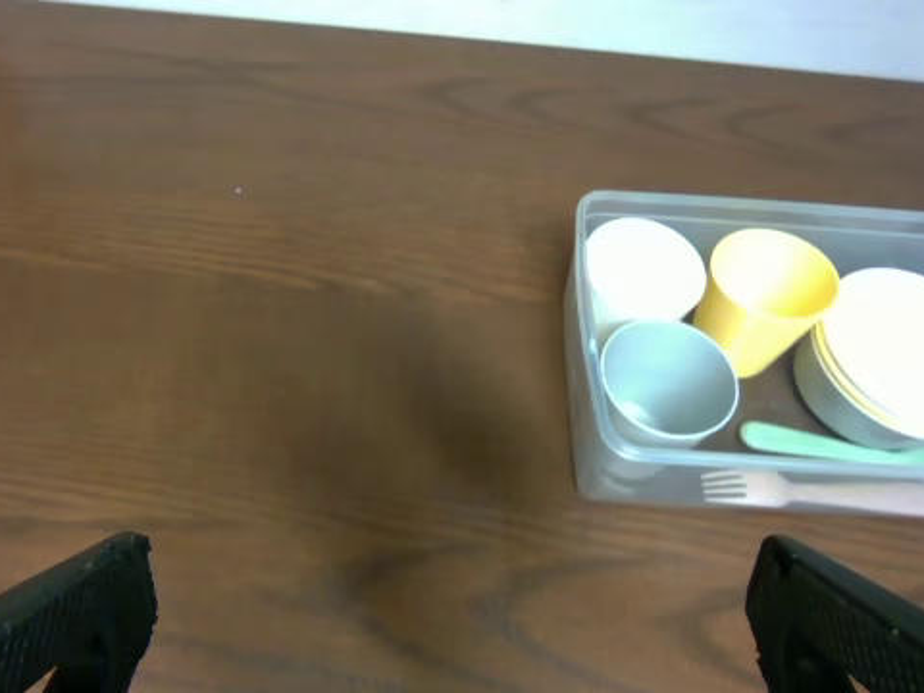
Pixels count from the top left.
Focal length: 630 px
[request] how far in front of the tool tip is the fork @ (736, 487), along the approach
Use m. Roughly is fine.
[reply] 0.22 metres
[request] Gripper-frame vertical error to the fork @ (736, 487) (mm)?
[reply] Down by 159 millimetres
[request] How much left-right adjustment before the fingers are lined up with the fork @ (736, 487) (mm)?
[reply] Right by 168 millimetres
